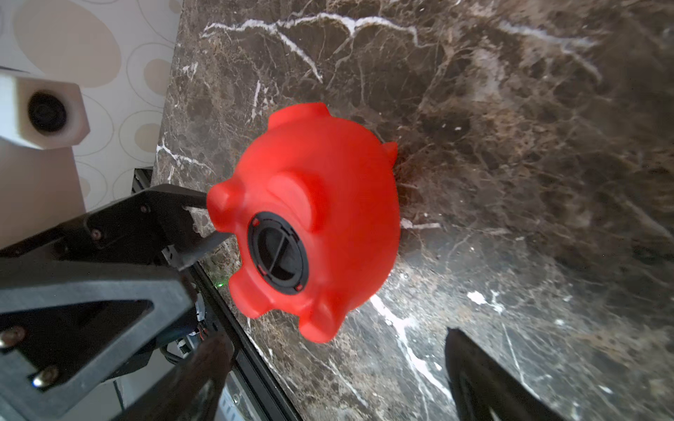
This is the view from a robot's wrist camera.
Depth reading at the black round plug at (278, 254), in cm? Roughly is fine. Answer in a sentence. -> The black round plug at (278, 254) appears at a camera distance of 12 centimetres.
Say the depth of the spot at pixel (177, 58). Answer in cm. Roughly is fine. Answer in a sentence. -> The estimated depth of the spot at pixel (177, 58) from the camera is 37 centimetres.
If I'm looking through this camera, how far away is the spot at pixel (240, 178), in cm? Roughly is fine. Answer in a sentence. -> The spot at pixel (240, 178) sits 12 centimetres from the camera.
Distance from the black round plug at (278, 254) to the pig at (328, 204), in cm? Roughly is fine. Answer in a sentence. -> From the pig at (328, 204) to the black round plug at (278, 254) it is 4 centimetres.
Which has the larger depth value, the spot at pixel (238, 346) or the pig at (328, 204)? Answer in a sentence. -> Comparing the spot at pixel (238, 346) with the pig at (328, 204), the object at greater depth is the spot at pixel (238, 346).
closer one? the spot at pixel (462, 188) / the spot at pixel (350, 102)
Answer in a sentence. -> Comparing the spot at pixel (462, 188) and the spot at pixel (350, 102), the smaller distance from the camera belongs to the spot at pixel (462, 188).
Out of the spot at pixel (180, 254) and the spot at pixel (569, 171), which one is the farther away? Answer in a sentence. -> Of the spot at pixel (180, 254) and the spot at pixel (569, 171), the one farther from the camera is the spot at pixel (180, 254).
